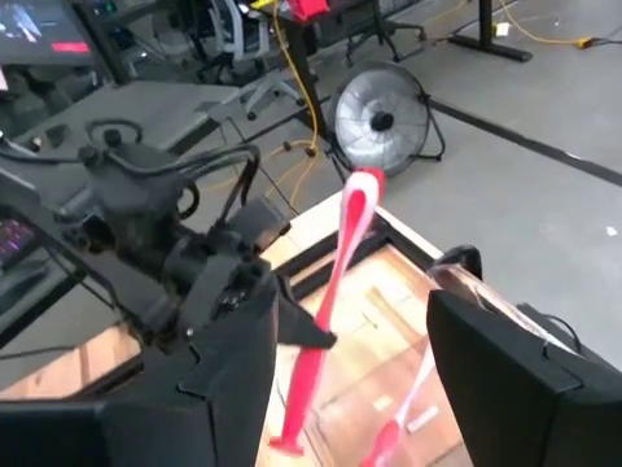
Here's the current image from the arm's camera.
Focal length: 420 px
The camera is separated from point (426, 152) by 223 centimetres.
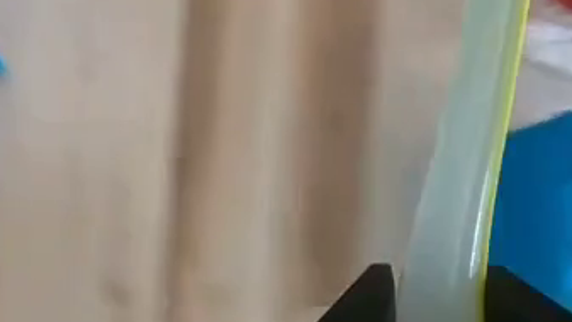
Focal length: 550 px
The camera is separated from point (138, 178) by 22 centimetres.
